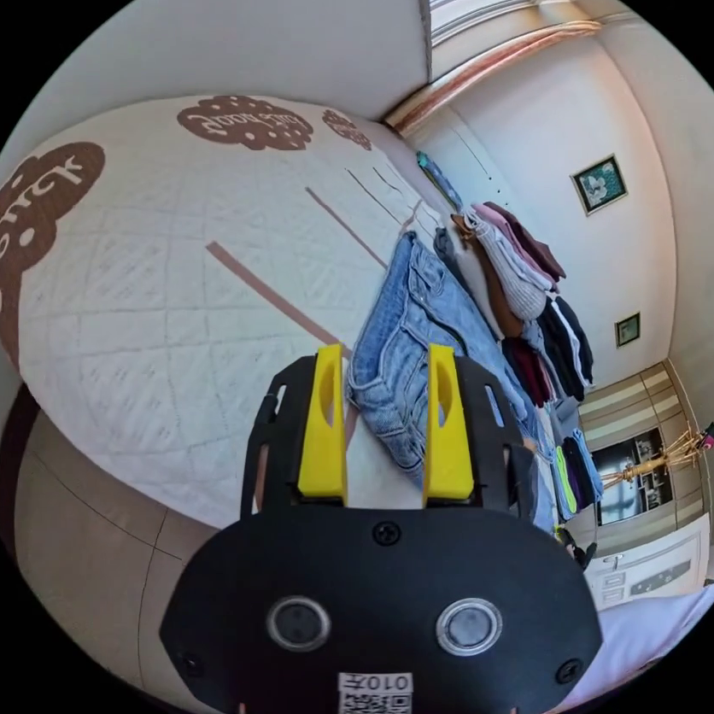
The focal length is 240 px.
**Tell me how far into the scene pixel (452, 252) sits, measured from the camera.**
68.9cm

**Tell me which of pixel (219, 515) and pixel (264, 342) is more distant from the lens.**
pixel (264, 342)

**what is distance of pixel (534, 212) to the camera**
195.5cm

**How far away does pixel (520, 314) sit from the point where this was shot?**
72.1cm

